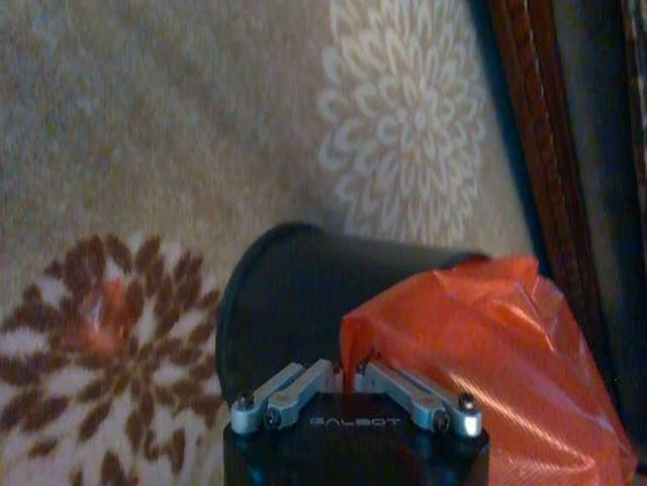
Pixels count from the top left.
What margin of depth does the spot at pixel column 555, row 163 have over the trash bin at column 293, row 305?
~32.6 cm
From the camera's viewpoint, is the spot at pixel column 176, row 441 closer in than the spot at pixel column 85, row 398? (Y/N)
N
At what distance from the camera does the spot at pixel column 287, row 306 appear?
~31.8 cm
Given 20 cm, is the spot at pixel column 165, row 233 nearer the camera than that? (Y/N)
N
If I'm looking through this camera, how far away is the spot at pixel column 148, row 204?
~33.8 cm
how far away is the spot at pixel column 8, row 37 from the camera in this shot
~27.0 cm
